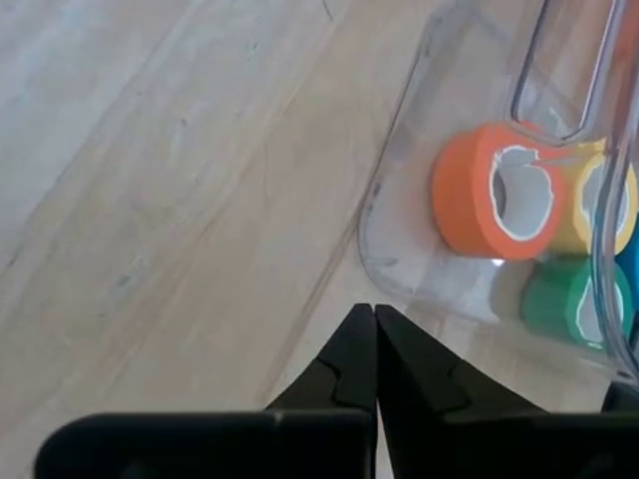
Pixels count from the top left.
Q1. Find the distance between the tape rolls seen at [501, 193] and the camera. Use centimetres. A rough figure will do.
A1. I'd say 20cm.

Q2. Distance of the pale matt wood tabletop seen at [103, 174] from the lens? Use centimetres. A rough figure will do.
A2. 14cm or so.

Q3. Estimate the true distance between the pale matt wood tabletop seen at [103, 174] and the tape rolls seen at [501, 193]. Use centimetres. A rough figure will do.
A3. The distance is about 16cm.

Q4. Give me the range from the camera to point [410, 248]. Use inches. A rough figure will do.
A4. It's 8in away.

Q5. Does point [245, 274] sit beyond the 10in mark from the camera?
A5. no

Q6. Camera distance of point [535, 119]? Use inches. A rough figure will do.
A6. 9in, roughly.

